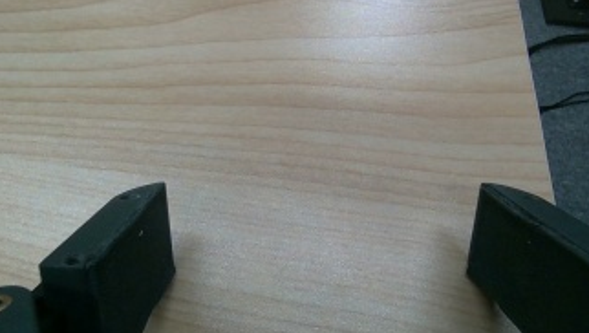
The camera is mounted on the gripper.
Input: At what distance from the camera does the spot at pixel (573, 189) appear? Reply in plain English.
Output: The estimated depth of the spot at pixel (573, 189) from the camera is 930 mm.
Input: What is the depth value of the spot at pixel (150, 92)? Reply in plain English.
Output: Seen from the camera, the spot at pixel (150, 92) lies at a depth of 132 mm.
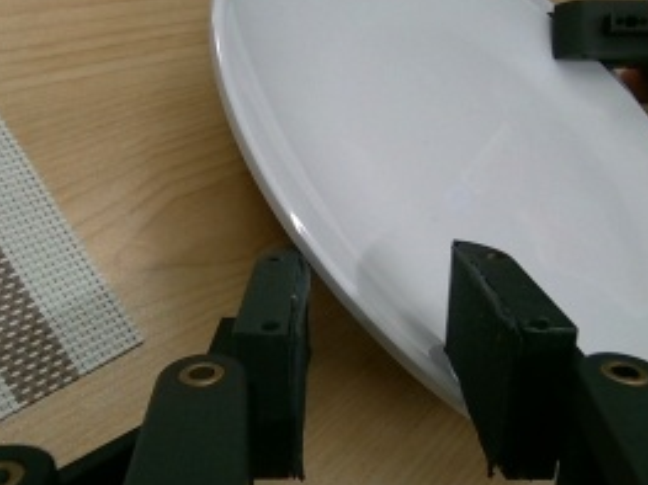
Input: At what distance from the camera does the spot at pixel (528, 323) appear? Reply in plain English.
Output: The estimated depth of the spot at pixel (528, 323) from the camera is 71 mm.
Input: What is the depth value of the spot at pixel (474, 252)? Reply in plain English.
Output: Seen from the camera, the spot at pixel (474, 252) lies at a depth of 94 mm.
